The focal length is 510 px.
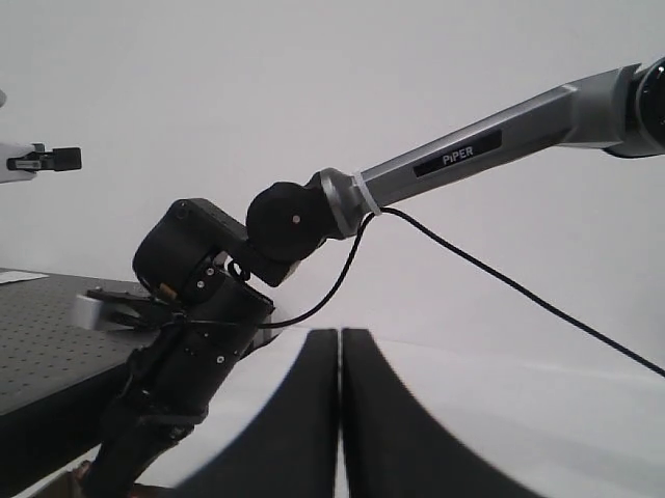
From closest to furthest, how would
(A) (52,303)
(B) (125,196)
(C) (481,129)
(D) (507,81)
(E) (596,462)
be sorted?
(C) (481,129) → (E) (596,462) → (D) (507,81) → (A) (52,303) → (B) (125,196)

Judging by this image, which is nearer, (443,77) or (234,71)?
(443,77)

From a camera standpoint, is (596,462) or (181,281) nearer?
(181,281)

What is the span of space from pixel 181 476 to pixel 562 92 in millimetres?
477

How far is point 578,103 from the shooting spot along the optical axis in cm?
35.9

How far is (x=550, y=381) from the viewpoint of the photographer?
72.2cm

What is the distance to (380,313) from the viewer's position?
88.9 centimetres

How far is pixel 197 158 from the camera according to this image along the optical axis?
1.014 meters

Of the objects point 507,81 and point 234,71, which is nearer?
point 507,81

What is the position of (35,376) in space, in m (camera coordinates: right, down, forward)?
(-0.347, 0.175, 0.605)

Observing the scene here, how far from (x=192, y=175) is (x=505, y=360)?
0.669 metres

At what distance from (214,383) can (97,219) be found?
2.893 feet

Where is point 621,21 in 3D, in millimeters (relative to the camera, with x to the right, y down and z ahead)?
(384, -274, 689)

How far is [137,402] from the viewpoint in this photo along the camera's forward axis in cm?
37.2

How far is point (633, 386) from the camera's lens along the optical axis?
0.705 meters

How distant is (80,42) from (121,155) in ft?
0.829

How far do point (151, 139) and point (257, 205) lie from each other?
2.452 ft

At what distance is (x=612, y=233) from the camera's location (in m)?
0.722

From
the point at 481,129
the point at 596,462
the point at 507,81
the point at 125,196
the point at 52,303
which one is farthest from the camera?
the point at 125,196

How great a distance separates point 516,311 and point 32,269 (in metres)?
1.118

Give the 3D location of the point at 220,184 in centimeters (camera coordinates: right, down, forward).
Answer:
(-21.9, -8.4, 100.0)

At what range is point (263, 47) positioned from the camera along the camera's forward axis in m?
0.917

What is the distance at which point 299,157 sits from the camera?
3.014 ft
